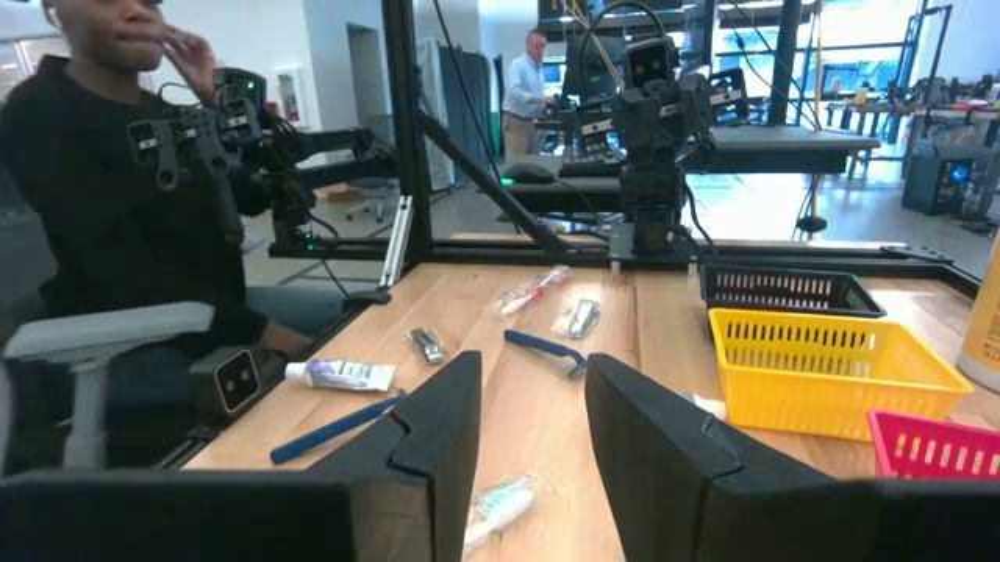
Shift the hand to face the red basket at column 925, row 447: how much over and up or down? Answer in a sentence.
Answer: To point right at the red basket at column 925, row 447, I need to shift 247 mm right and 141 mm down.
Shift the hand to face the small yellow plastic basket at column 789, row 391: how much over and up or down? Answer in a sentence.
Answer: To point right at the small yellow plastic basket at column 789, row 391, I need to shift 193 mm right and 136 mm down.
From the fingertips, how far forward (along the gripper axis) is the red basket at column 925, row 447? Answer in a sentence.
Answer: The approach-axis offset between the TCP and the red basket at column 925, row 447 is 154 mm.
How far is it, along the gripper's heading, from the fingertips to the small yellow plastic basket at column 789, row 391? Answer in a sentence.
Answer: The approach-axis offset between the TCP and the small yellow plastic basket at column 789, row 391 is 208 mm.
